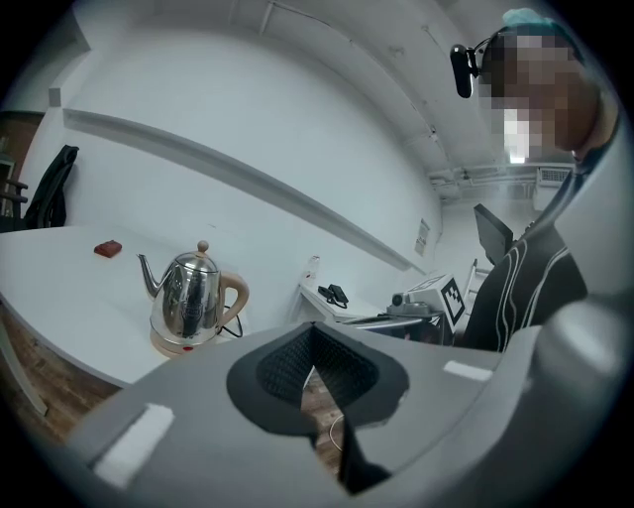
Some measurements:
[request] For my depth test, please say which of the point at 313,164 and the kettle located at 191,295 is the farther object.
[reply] The point at 313,164
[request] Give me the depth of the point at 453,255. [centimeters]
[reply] 223.6 centimeters
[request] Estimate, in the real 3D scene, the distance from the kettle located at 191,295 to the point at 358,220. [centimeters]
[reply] 141.1 centimeters
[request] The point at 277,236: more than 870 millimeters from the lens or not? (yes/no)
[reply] Yes
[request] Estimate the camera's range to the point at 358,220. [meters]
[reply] 1.417 meters
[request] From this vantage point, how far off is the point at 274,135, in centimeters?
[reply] 92.3 centimeters
